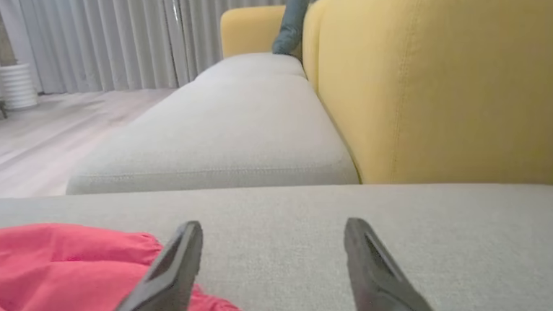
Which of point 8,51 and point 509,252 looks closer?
point 509,252

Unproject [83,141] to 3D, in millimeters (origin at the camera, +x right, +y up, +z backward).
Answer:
(-1136, 84, -2088)

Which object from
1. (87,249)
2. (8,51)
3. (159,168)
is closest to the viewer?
(87,249)

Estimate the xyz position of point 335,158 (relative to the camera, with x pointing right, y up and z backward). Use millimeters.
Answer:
(110, -7, -677)

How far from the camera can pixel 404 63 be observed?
53.9cm

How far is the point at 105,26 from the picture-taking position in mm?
3636

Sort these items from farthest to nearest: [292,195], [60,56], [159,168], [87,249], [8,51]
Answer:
1. [60,56]
2. [8,51]
3. [159,168]
4. [292,195]
5. [87,249]

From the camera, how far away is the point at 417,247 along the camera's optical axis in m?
0.31

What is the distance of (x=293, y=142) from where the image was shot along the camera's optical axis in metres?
0.70

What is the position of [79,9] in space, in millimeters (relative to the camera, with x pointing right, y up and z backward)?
(-1911, 1416, -3579)

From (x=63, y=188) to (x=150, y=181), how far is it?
3.353ft

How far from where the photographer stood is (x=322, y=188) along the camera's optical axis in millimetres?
465

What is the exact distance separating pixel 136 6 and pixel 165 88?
2.587 feet

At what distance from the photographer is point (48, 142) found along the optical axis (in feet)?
6.86

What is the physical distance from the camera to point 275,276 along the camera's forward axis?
0.27 meters

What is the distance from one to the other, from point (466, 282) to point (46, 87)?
446.6 centimetres

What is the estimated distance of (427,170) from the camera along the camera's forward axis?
57.1 cm

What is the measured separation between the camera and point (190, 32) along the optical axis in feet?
12.03

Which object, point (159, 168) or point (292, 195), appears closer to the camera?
point (292, 195)

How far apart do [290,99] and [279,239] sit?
0.78 meters

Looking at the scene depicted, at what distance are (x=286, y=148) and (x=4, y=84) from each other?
10.605 ft

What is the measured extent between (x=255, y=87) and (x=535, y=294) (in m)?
1.08
